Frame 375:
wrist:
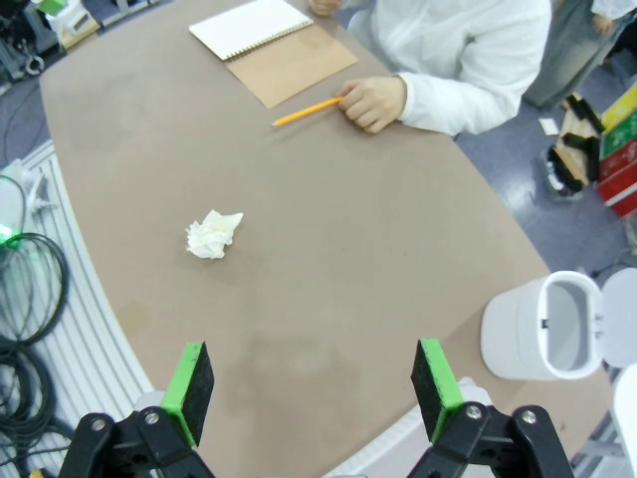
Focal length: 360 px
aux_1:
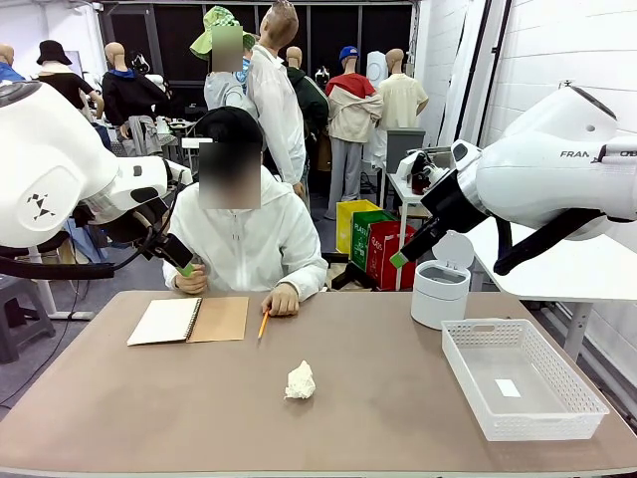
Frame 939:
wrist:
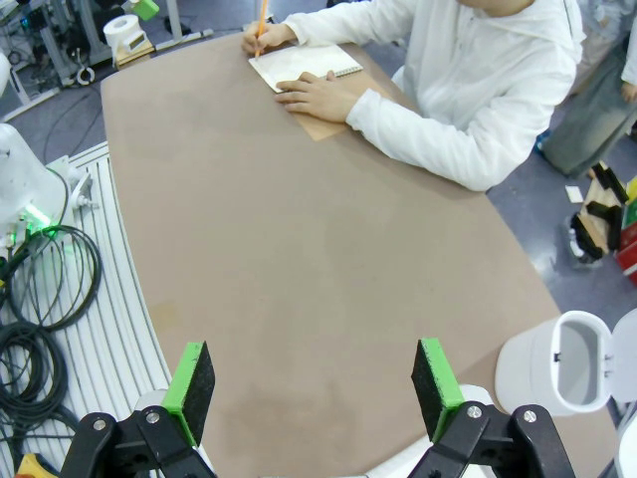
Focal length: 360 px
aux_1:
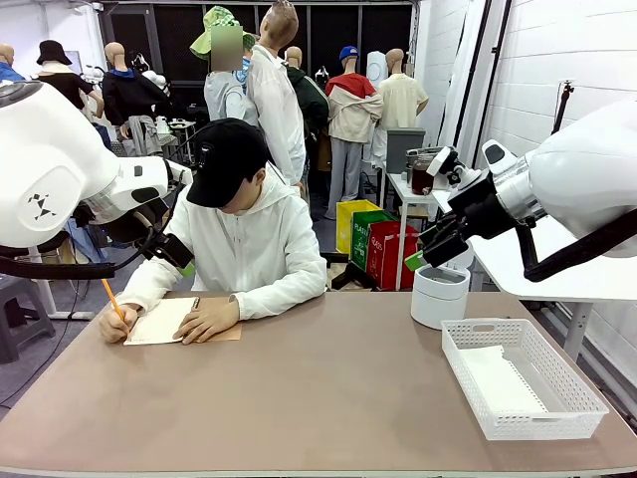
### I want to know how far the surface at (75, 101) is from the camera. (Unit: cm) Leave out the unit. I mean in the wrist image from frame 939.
175.9

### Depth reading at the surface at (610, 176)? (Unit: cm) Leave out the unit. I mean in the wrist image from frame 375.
162.2

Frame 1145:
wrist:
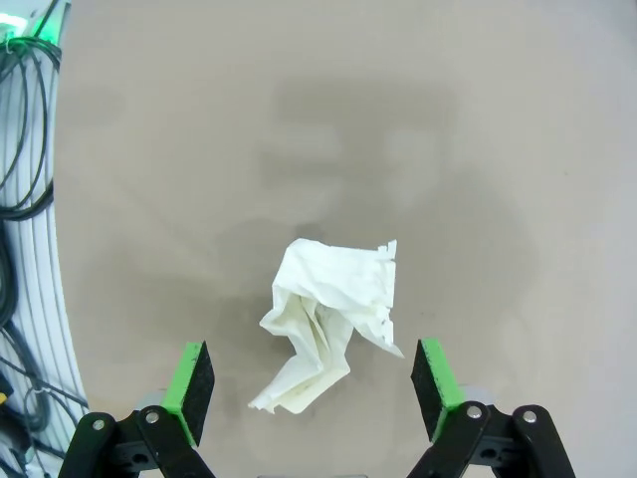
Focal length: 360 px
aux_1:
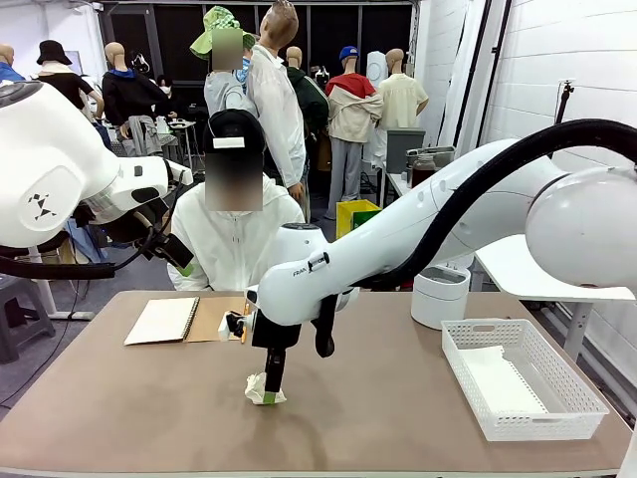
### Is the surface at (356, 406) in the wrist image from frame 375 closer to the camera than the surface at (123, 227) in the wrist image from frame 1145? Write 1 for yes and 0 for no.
0

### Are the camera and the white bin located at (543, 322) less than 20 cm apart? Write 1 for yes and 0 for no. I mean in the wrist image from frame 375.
0

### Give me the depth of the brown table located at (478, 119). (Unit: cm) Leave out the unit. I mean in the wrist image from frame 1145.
14.5

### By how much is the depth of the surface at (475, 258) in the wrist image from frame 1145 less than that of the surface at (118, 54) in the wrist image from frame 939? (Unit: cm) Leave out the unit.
136.5

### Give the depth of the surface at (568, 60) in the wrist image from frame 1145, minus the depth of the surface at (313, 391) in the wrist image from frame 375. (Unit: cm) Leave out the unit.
-30.5

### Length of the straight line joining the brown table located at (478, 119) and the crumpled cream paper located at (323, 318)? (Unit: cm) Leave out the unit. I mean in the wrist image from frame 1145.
11.1

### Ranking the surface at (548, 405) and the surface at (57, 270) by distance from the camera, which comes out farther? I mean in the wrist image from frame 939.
surface at (57, 270)

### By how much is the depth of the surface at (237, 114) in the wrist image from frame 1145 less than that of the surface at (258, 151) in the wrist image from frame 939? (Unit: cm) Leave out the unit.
45.0

